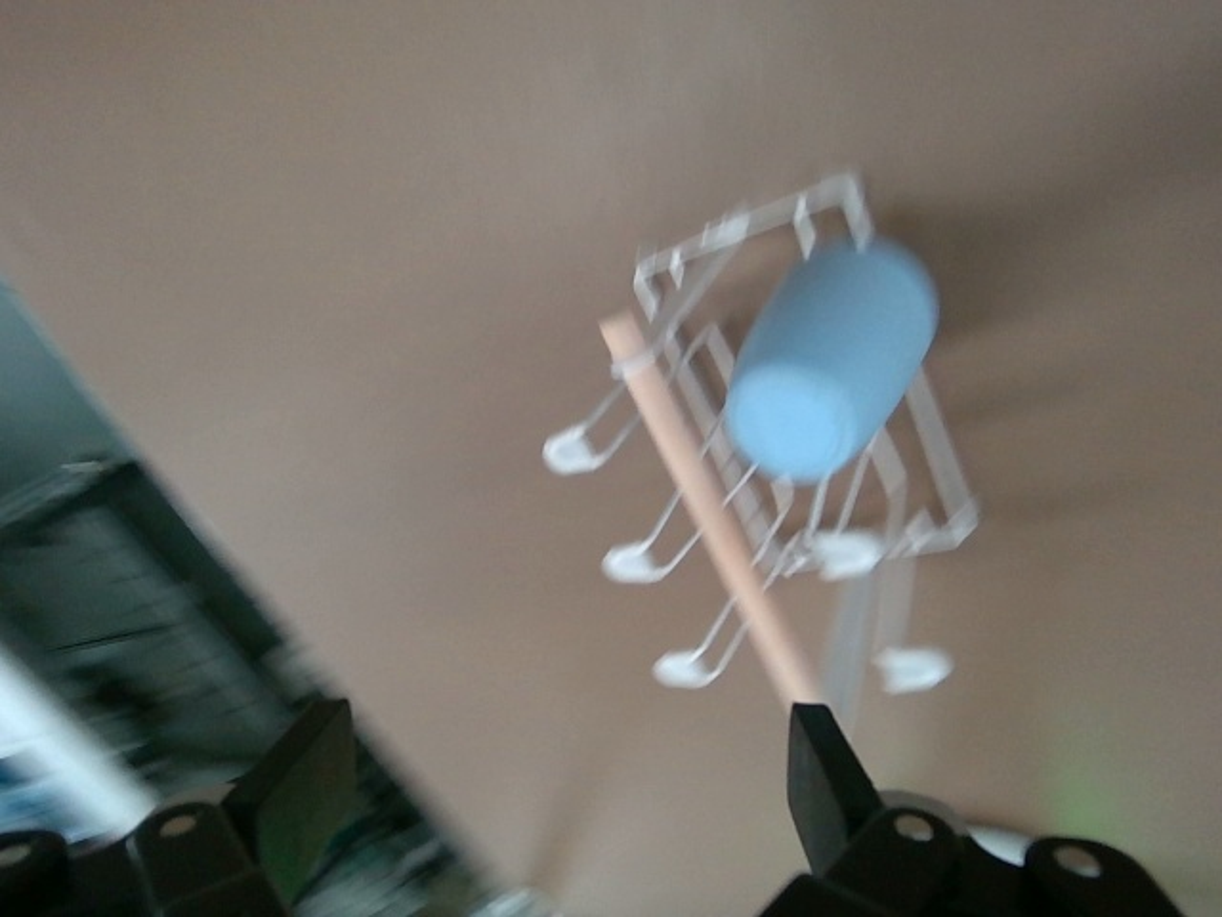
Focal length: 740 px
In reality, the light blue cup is 6.7 cm wide.
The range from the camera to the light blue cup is 28.3 cm.
